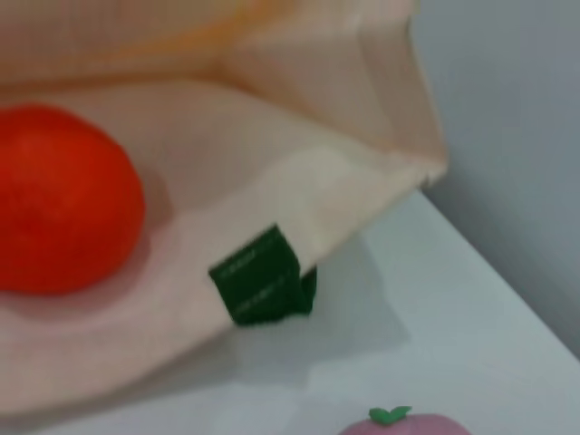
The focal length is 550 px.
How far is the point at (135, 410) from me, looking through this camera?
About 22.9cm.

Is the point at (249, 73) nearer the camera than the point at (20, 261), or is it the reverse?
The point at (20, 261).

Say the depth of the point at (215, 415).
About 23.4cm.

Length of the straight line joining the point at (135, 410) and the point at (215, 415)?
About 3.3cm.

Compare the depth of the point at (487, 285) and the point at (80, 383). Which is farther?
The point at (487, 285).

Where along the depth axis is the point at (463, 373), counting from the camera?
About 27.4cm.

how far is the point at (249, 73) from the point at (20, 261) in real life
About 17.3cm.

